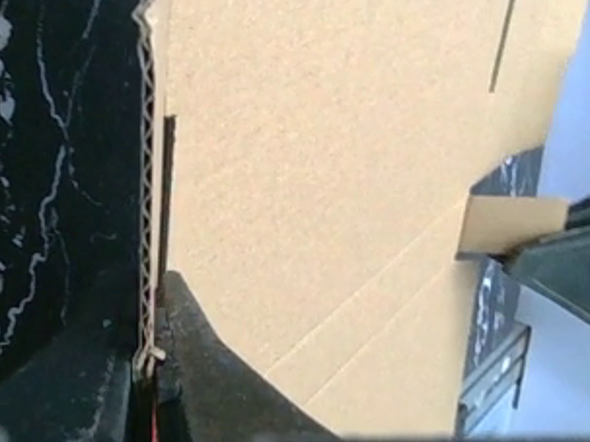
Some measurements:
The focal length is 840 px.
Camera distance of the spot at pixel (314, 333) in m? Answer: 0.25 metres.
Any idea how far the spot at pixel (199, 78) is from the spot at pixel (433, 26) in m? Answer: 0.12 metres.
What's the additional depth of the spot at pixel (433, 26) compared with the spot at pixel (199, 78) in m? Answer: 0.10 metres.
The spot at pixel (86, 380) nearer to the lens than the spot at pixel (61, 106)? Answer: Yes.
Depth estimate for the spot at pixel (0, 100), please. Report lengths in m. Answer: 0.23 metres.
